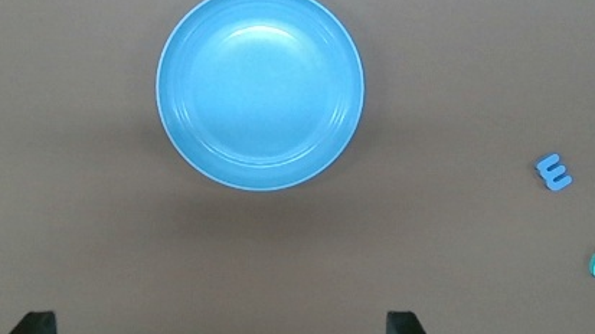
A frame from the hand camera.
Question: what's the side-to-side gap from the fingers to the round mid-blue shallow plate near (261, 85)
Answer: 0.5 inches right.

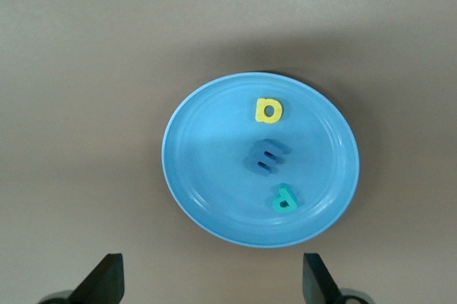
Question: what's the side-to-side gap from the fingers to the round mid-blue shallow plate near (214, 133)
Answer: 0.4 inches left.

